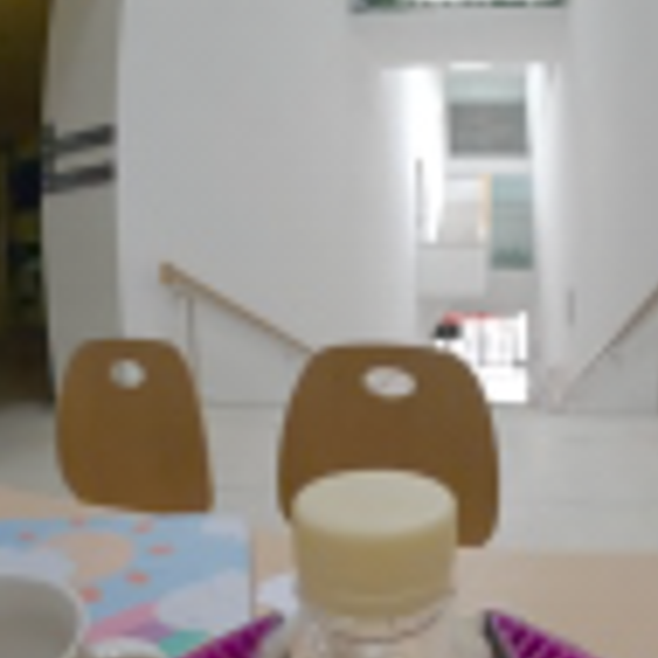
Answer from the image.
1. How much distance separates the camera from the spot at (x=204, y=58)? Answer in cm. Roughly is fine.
397
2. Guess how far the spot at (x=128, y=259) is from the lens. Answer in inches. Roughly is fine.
132
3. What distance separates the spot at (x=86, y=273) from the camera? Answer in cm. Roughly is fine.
338
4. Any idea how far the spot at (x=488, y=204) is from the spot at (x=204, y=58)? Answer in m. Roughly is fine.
5.33
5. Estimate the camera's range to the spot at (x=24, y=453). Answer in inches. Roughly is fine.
123
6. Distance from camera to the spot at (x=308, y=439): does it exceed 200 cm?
nope
